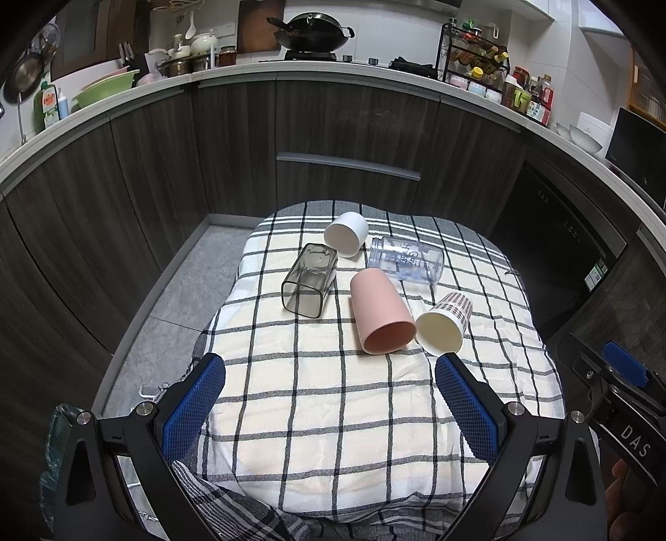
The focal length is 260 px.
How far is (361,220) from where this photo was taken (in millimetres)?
447

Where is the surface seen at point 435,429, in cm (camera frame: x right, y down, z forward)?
(13.2, 18.4, 26.2)

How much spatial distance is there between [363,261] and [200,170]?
1.00 metres

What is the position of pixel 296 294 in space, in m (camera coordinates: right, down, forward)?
(-0.051, 0.019, 0.391)

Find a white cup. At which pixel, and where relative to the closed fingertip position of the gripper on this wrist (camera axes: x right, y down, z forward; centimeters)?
[346,239], offset (2.8, -10.8, 30.4)

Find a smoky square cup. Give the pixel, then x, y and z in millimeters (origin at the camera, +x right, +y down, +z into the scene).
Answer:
[310,281], at (-26, -2, 331)

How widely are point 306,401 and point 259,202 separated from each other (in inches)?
40.75

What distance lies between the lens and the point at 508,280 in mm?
465

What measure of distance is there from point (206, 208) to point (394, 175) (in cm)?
92.7

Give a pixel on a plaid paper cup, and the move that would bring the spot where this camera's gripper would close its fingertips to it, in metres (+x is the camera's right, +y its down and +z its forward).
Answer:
(443, 325), offset (0.149, 0.021, 0.179)

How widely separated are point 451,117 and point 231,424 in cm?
106.3

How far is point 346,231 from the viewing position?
42.4 centimetres

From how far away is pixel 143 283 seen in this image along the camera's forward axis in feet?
2.59

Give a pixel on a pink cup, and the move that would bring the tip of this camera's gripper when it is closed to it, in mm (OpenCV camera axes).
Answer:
(381, 312), offset (62, 2, 174)

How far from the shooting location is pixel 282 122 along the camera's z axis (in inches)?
32.98

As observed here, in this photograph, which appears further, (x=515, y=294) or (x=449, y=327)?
(x=515, y=294)

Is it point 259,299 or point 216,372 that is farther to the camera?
point 259,299

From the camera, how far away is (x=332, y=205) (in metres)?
0.58

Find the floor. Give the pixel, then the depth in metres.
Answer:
(175, 308), 0.914 metres

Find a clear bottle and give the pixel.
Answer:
(406,259)

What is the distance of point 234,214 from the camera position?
119.5 cm

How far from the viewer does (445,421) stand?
0.884 ft

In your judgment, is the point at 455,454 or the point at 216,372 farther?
the point at 455,454
